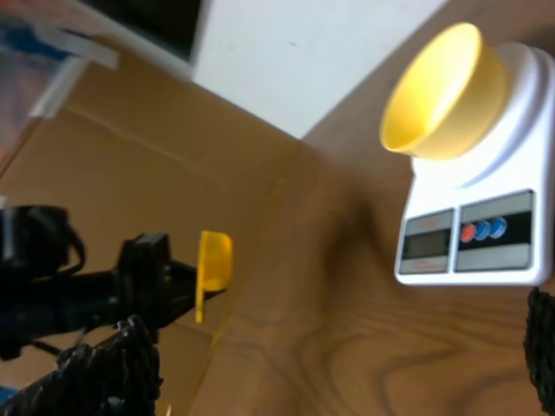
Counting only the direction the gripper points, the scale at [478, 217] is ahead of the jaw tips by 18.6 centimeters.
In the photo, the scale at [478, 217] is found to the right of the gripper.
